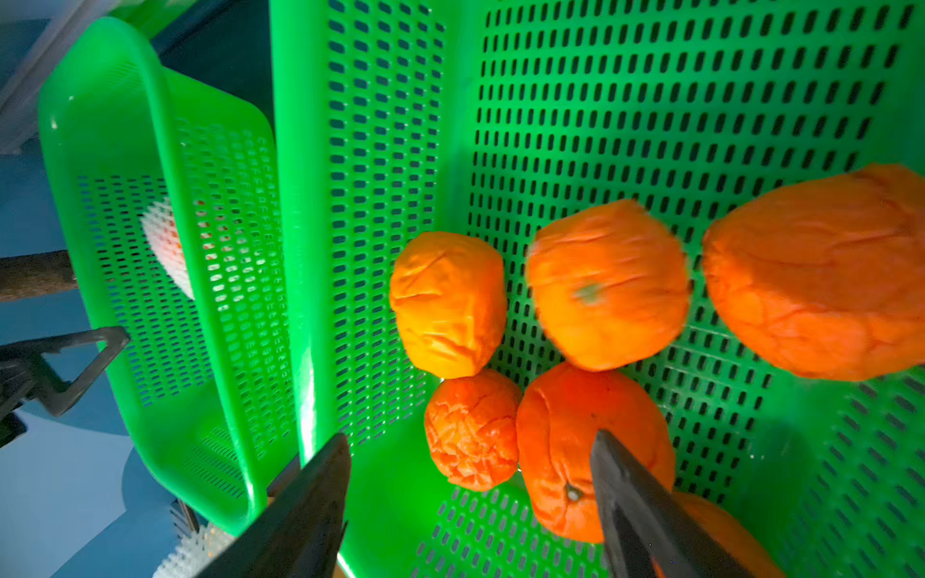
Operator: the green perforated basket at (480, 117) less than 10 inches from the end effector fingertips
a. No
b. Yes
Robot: b
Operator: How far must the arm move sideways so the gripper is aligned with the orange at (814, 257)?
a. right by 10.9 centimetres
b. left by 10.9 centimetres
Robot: a
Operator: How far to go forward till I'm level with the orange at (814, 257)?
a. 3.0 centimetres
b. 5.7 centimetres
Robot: a
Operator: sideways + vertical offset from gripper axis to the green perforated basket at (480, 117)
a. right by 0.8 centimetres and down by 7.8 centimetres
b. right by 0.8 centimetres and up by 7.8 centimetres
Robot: b
